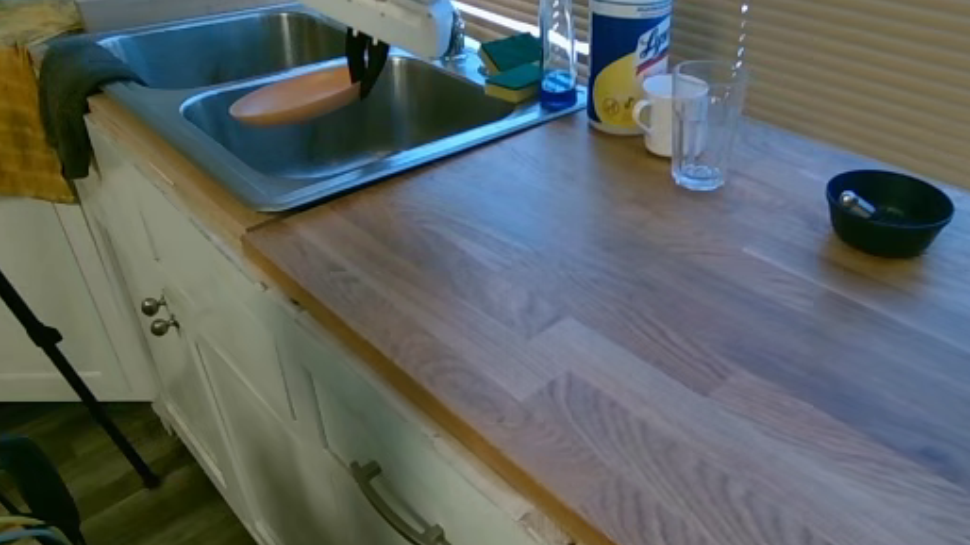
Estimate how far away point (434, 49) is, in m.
0.896
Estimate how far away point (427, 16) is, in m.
0.871
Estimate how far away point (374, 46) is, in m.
0.930
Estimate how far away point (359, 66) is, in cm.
95.5
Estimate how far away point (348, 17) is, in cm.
91.1
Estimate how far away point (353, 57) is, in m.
0.950
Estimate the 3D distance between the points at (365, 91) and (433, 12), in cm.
16.9
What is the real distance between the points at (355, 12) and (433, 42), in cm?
10.5
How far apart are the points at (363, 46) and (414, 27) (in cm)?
8.7
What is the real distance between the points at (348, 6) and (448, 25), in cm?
12.5
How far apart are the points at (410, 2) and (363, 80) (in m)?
0.147
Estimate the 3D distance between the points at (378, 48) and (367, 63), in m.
0.030
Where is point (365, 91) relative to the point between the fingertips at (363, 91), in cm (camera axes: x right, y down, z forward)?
0.7, 0.3, -1.5
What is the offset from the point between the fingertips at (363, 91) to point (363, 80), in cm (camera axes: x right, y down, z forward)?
0.7, -1.0, -2.4
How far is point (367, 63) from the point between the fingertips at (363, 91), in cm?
5.2
